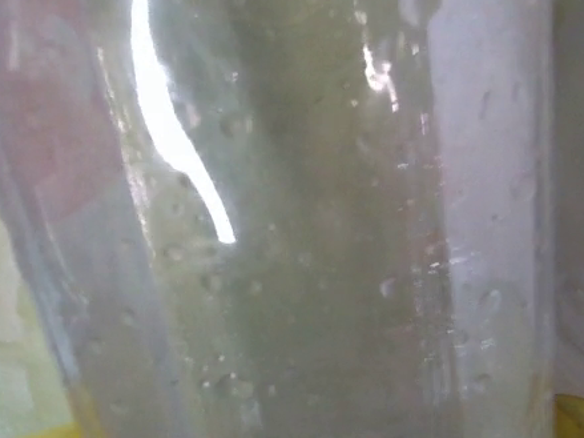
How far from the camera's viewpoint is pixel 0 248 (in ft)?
0.374

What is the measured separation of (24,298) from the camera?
0.119 metres

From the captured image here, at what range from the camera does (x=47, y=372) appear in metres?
0.125

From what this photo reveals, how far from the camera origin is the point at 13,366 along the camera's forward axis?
0.124 m

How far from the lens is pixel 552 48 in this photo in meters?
0.094

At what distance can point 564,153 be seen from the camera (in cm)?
10.1

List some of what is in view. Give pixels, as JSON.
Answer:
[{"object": "clear bottle", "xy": [309, 234]}]

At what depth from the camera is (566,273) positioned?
0.110 metres

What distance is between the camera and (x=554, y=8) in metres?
0.092

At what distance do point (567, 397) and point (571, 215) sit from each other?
0.041m

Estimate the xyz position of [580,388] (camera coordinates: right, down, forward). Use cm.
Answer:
(7.1, 4.2, 12.1)

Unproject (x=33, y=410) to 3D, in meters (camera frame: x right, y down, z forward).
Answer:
(-0.061, 0.046, 0.128)
